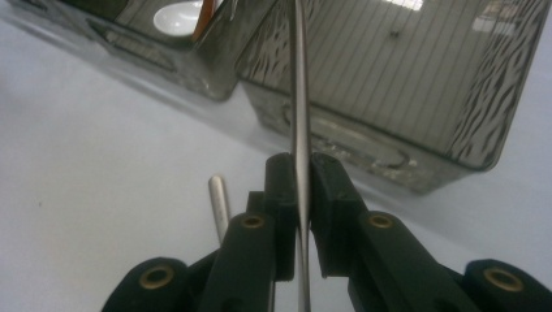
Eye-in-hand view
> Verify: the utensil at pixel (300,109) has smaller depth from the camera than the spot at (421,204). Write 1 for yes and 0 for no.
1
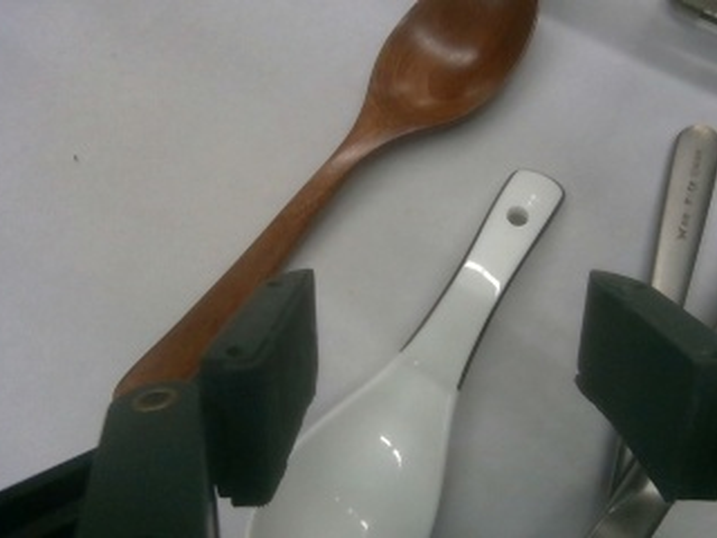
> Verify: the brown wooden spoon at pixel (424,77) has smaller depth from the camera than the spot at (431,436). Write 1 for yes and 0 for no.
0
